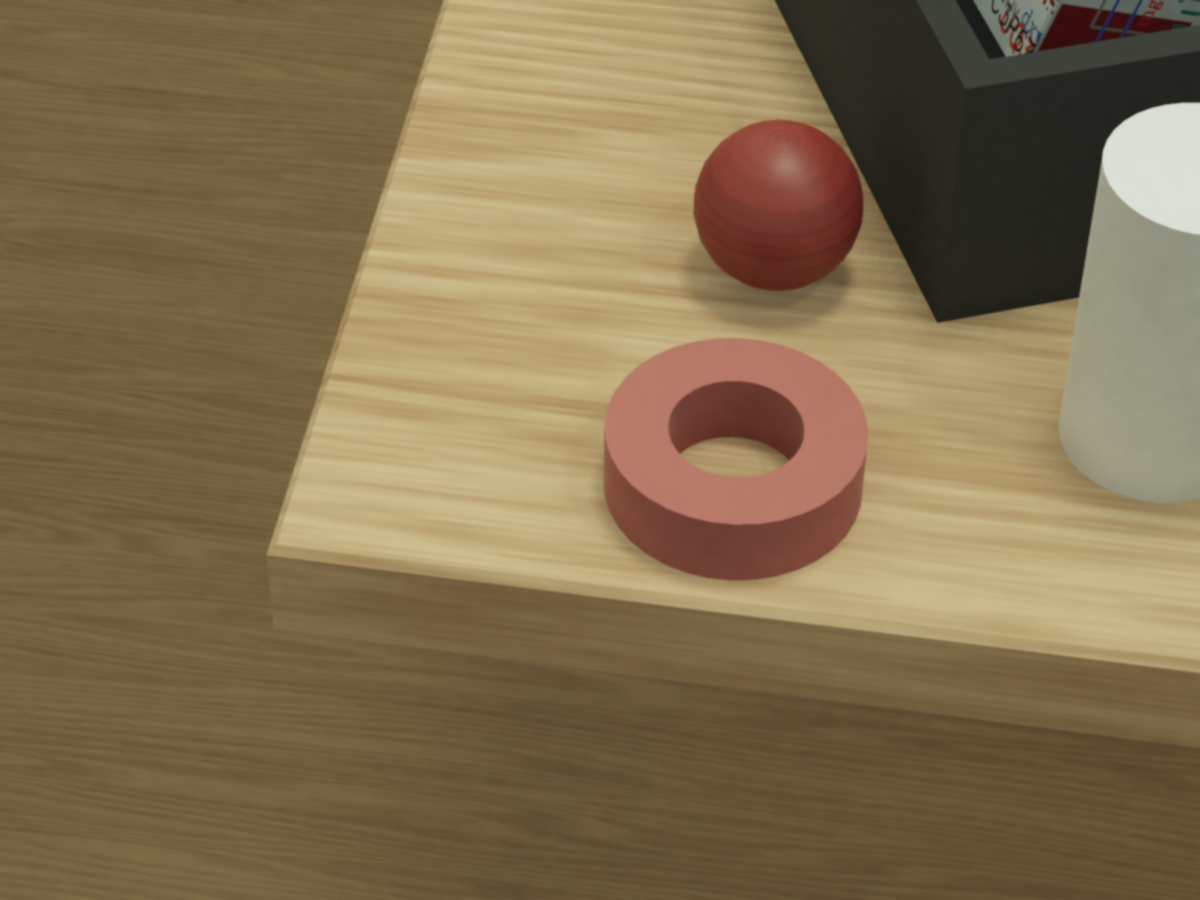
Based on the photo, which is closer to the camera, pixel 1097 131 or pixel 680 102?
pixel 1097 131

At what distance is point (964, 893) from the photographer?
1441mm

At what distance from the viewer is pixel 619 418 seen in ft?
2.38

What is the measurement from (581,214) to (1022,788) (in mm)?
746

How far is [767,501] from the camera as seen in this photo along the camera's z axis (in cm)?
70.6

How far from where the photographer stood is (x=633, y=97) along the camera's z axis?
2.751 ft

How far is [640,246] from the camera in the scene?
2.611 feet

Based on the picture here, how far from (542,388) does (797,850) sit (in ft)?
2.41

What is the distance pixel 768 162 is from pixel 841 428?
7.5 cm

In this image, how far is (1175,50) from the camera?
73.5 centimetres

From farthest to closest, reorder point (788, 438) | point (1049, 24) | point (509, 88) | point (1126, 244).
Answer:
point (509, 88), point (1049, 24), point (788, 438), point (1126, 244)

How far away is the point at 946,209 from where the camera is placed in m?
0.75

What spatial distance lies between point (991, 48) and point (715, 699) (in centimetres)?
71.3

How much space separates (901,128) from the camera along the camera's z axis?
777 mm

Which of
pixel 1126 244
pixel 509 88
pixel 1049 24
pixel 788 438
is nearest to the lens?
pixel 1126 244

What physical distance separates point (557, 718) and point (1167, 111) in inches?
33.40

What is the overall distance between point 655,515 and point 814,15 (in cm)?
18.8

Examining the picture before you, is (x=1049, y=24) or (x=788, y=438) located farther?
(x=1049, y=24)

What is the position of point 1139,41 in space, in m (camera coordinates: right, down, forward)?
(0.129, -0.097, 0.737)

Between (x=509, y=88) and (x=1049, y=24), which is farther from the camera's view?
(x=509, y=88)

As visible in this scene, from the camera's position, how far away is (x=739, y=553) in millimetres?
708

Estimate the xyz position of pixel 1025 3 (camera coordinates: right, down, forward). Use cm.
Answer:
(11.0, -11.5, 79.6)

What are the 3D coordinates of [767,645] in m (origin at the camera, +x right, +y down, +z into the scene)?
(0.039, 0.045, 0.716)
